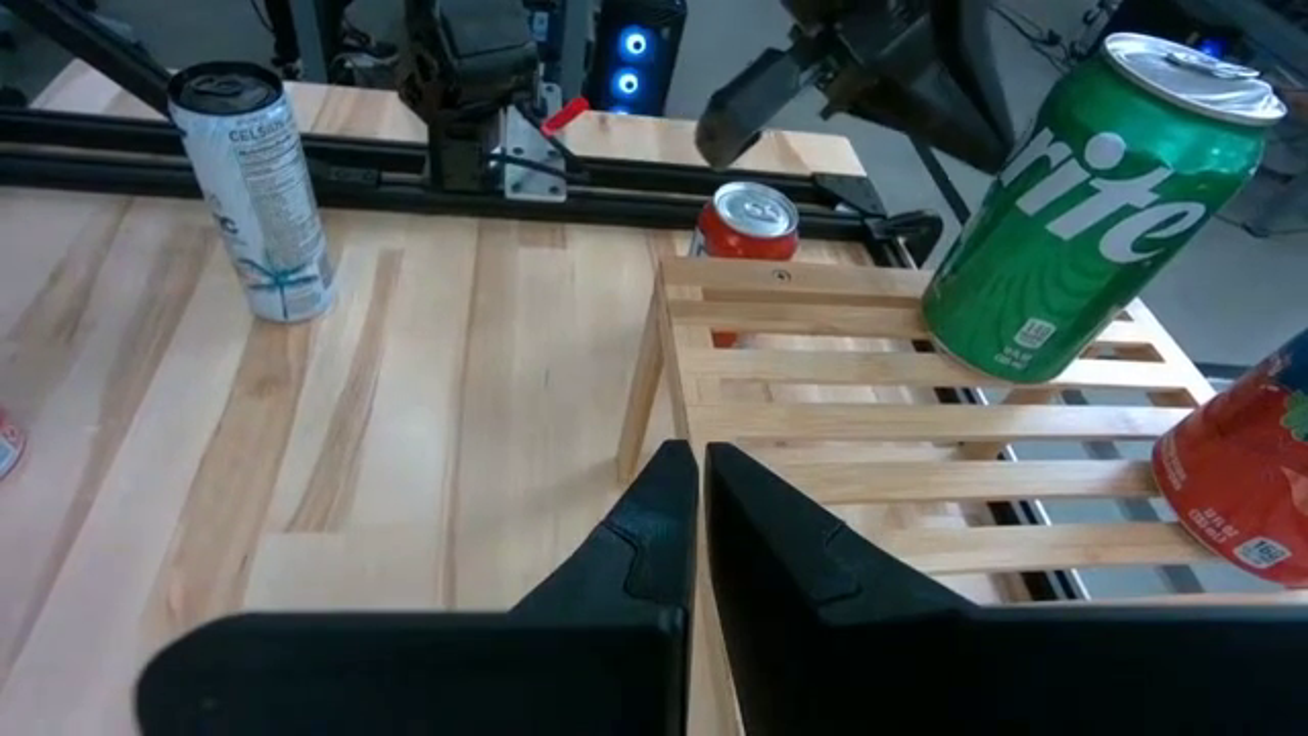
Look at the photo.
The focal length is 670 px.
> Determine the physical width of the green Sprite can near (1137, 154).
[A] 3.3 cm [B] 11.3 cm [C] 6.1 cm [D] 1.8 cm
C
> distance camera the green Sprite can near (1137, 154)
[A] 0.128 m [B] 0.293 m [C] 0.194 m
C
